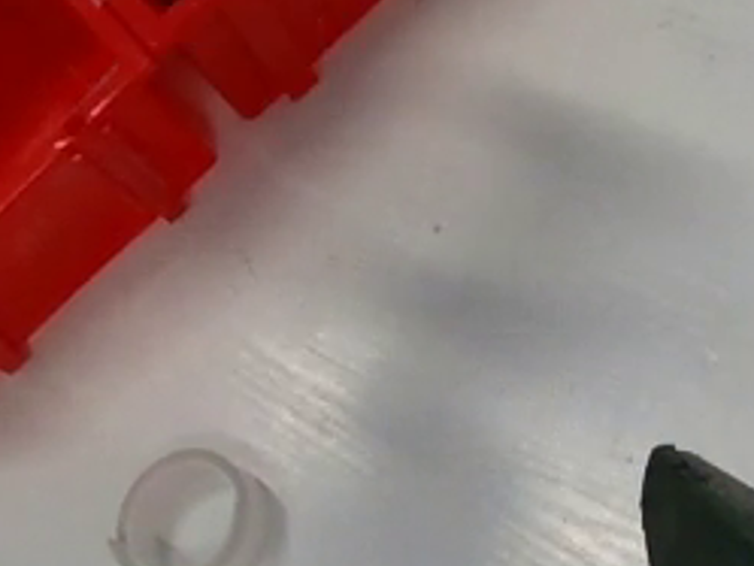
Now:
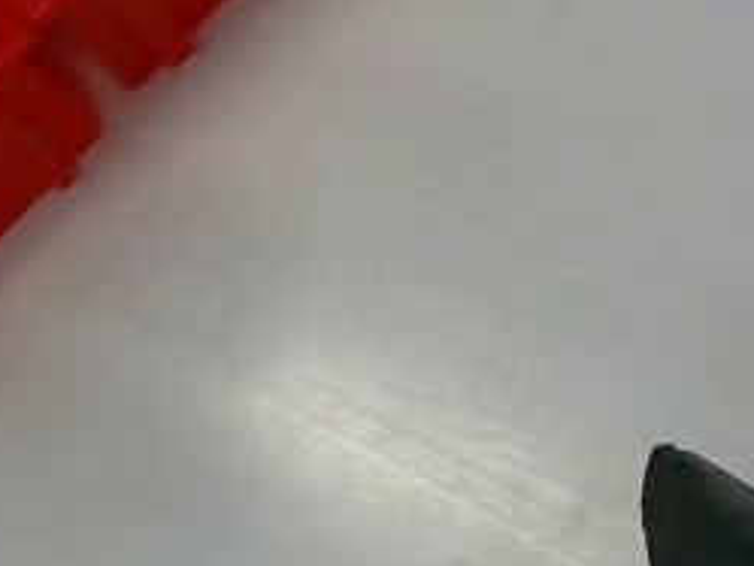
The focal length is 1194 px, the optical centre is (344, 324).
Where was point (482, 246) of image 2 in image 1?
[620, 312]
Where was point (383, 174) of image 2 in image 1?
[514, 225]
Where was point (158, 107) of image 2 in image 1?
[276, 137]
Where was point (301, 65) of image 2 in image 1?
[430, 102]
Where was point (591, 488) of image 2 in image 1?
out of view
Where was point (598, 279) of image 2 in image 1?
[747, 358]
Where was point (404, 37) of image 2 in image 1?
[543, 79]
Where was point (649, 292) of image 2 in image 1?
out of view
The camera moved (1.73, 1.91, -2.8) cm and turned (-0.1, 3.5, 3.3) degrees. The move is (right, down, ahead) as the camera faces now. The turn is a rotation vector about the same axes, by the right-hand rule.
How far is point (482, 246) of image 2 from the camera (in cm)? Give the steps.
Same point in image 1: (620, 312)
Lens distortion: small
With the camera's turn undone = (620, 312) rotated by (0.1, -3.5, -3.3) degrees = (543, 296)
Disparity in x = 543 - 482 = 61 px
Pixels from centre = 543 - 344 = 199 px
Depth = (focal length · move right - pixels from centre · move ahead) / disparity = (1194 · 1.73 - 199 · (-2.8)) / 61 = (2065.62 - (-557.2)) / 61 = 2622.82 / 61 = 43.0 cm
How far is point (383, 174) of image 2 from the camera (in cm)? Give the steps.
Same point in image 1: (514, 225)
Lens distortion: small
With the camera's turn undone = (514, 225) rotated by (0.1, -3.5, -3.3) degrees = (434, 216)
Disparity in x = 434 - 383 = 51 px
Pixels from centre = 434 - 344 = 90 px
Depth = (focal length · move right - pixels from centre · move ahead) / disparity = (1194 · 1.73 - 90 · (-2.8)) / 51 = (2065.62 - (-252)) / 51 = 2317.62 / 51 = 45.4 cm
